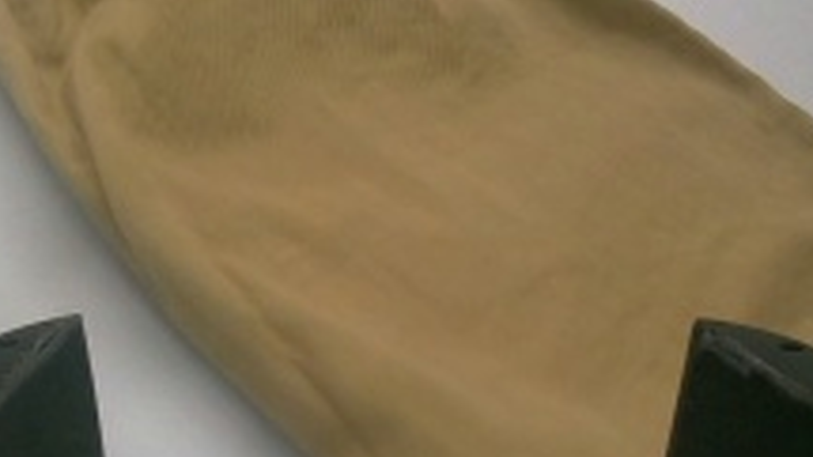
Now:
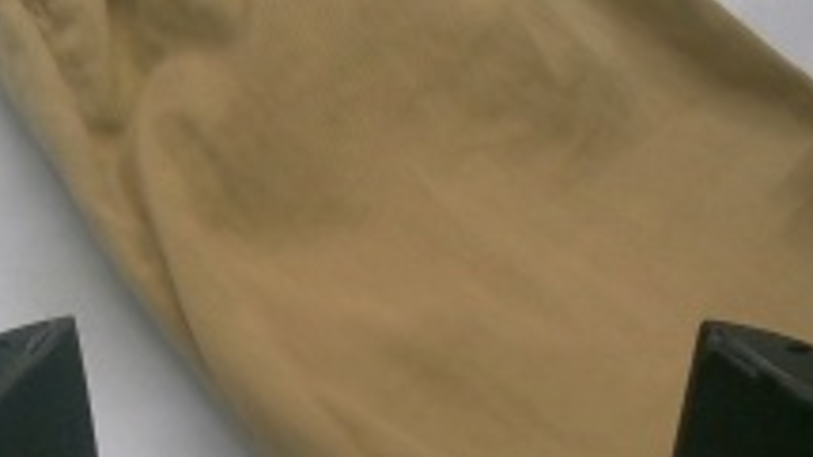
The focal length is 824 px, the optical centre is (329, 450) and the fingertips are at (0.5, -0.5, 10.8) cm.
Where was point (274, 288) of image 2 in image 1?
[185, 181]
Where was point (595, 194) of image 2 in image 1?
[482, 116]
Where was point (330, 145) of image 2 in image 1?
[238, 67]
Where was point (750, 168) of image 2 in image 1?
[628, 97]
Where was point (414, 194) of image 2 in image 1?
[314, 110]
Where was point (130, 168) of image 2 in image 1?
[68, 89]
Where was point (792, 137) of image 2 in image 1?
[666, 72]
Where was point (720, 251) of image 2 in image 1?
[596, 164]
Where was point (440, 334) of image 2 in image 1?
[331, 219]
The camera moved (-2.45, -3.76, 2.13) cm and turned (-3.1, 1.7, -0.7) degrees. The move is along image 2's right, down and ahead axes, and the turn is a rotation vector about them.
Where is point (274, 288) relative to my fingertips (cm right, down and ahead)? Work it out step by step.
Match in image 1: (185, 181)
Lens distortion: small
With the camera's turn undone = (185, 181) rotated by (3.1, -1.7, 0.7) degrees = (160, 127)
Disparity in y = 127 - 288 = -161 px
Pixels from centre = 127 - 450 = -323 px
Depth = (focal length * move down - pixels from centre * move ahead) / disparity = (824 * (-3.76) - (-323) * 2.13) / (-161) = (-3098.24 - (-687.99)) / (-161) = -2410.25 / (-161) = 15.0 cm
Right of the camera = (x - centre x) * depth / focal length = (274 - 329) * 15.0 / 824 = -1.0 cm
Down from the camera = (y - centre y) * depth / focal length = (288 - 450) * 15.0 / 824 = -2.9 cm
From the fingertips = (right, down, depth) - fingertips = (-1.0, -2.9, 15.0) - (0.5, -0.5, 10.8) = (-1.5, -2.4, 4.2) cm
Would the fingertips close on that exact spot? no
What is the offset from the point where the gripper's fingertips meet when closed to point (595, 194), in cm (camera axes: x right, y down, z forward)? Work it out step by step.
Match in image 1: (482, 116)
Lens distortion: small
With the camera's turn undone = (482, 116) rotated by (3.1, -1.7, 0.7) degrees = (465, 67)
Disparity in x = 465 - 595 = -130 px
Pixels from centre = 465 - 329 = 136 px
Depth = (focal length * move right - pixels from centre * move ahead) / disparity = (824 * (-2.45) - 136 * 2.13) / (-130) = (-2018.8 - 289.68) / (-130) = -2308.48 / (-130) = 17.8 cm
Right of the camera = (x - centre x) * depth / focal length = (595 - 329) * 17.8 / 824 = 5.7 cm
Down from the camera = (y - centre y) * depth / focal length = (194 - 450) * 17.8 / 824 = -5.5 cm
From the fingertips = (right, down, depth) - fingertips = (5.7, -5.5, 17.8) - (0.5, -0.5, 10.8) = (5.2, -5.0, 7.0) cm
Would the fingertips close on that exact spot? no
